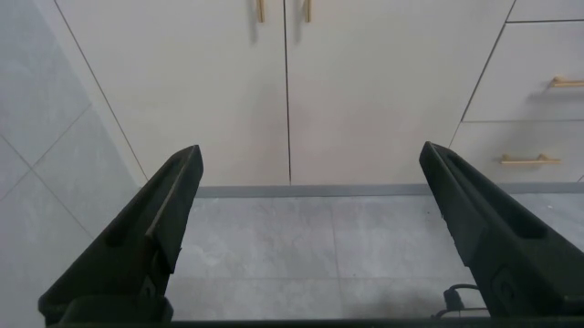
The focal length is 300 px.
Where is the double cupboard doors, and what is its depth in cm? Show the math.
Pixel: (366, 82)
Edge pixels: (104, 92), (471, 92)
Size in the image = 471 - 104 = 367 px
Real size ~ 81.0 cm
Depth = focal length * real size / size in the image = 300 * 81.0 / 367 = 66.2 cm
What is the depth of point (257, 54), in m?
0.595
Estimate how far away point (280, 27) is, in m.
0.560
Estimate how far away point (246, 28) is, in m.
0.560
